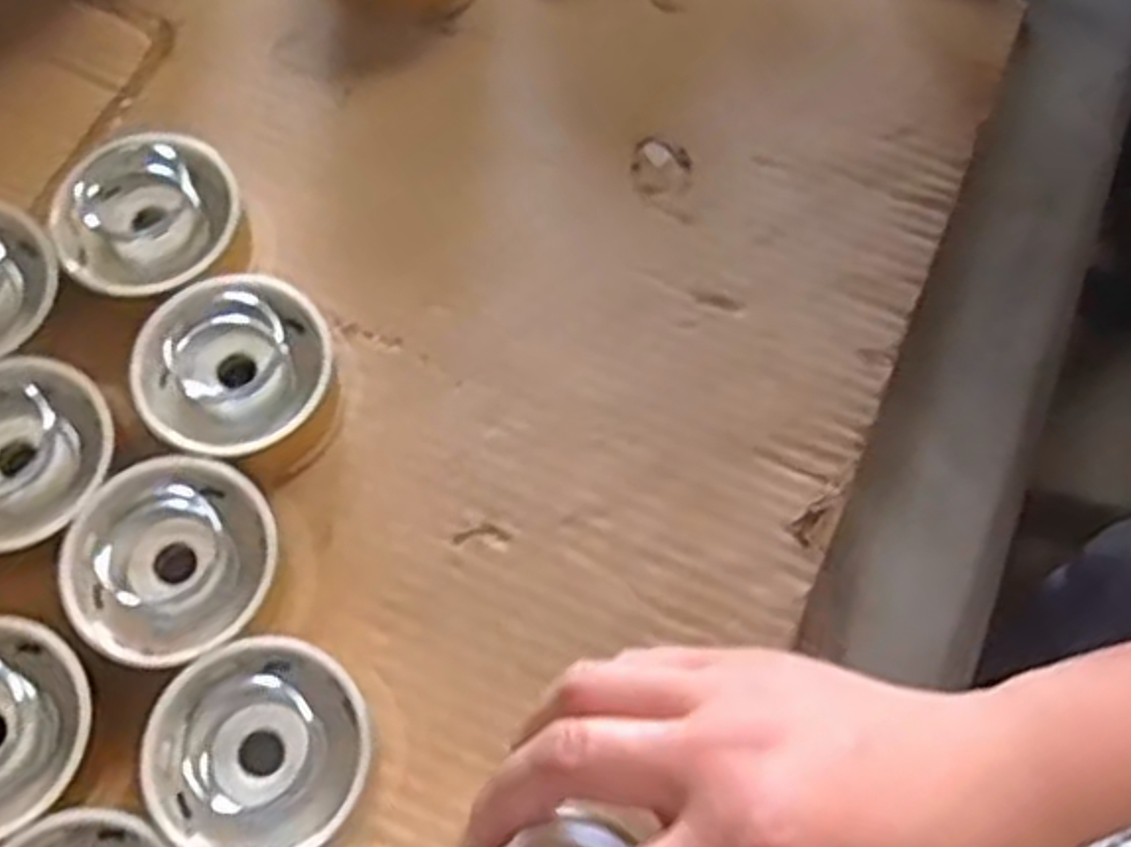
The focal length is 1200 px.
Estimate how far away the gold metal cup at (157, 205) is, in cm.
44.0
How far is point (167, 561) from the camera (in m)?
0.38
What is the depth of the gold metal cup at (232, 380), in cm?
42.0
